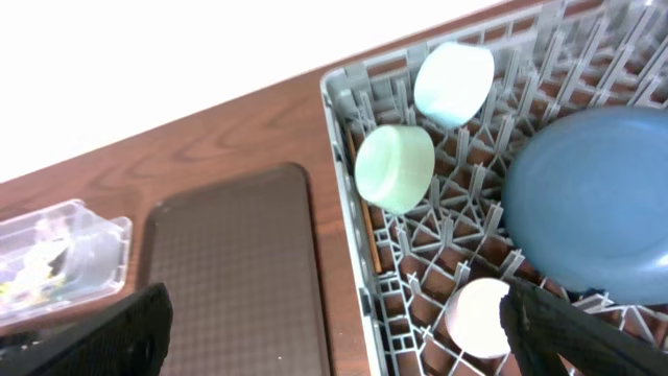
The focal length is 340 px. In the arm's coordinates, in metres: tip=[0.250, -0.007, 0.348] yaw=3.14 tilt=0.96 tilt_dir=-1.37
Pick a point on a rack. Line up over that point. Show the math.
Rack: at (355, 224)
Where the gripper would land: (417, 358)
Gap right in the image ≈ -0.054 m
Gap up in the image ≈ 0.148 m
Image right, in the arm's axes = (cos(yaw), sin(yaw)) = (cos(3.14), sin(3.14)) = (-1.000, 0.002)
Image up, in the arm's axes = (-sin(yaw), cos(yaw)) = (-0.002, -1.000)
Move = gap right × image right + gap up × image up = -0.054 × (-1.000, 0.002) + 0.148 × (-0.002, -1.000) = (0.054, -0.148) m
New position = tip + move = (0.250, -0.007) + (0.054, -0.148) = (0.304, -0.155) m
Distance to move = √(0.054² + (-0.148)²) = 0.158 m
Already lined up (within 0.02 m)? 0.158 ≥ 0.02, so no
